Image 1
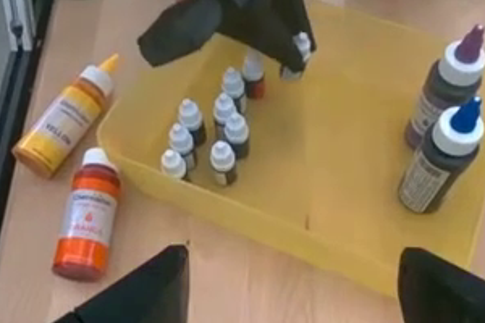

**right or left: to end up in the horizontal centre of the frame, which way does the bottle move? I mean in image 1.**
right

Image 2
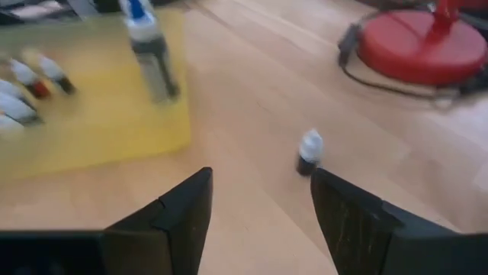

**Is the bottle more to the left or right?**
left

